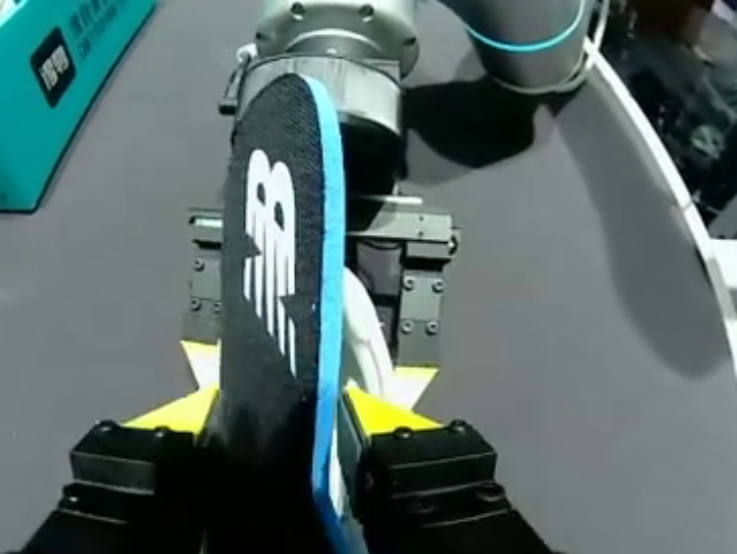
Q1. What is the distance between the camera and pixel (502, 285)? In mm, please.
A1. 290 millimeters.

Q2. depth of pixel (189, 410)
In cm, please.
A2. Around 10.3 centimeters.

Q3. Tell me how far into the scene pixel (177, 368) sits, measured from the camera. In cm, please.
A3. About 23.3 centimeters.

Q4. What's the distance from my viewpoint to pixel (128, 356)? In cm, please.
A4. Estimated at 23.0 centimeters.

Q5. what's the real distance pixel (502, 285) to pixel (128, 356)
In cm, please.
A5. About 24.8 centimeters, straight-line.

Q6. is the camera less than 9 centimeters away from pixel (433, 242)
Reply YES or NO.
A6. NO

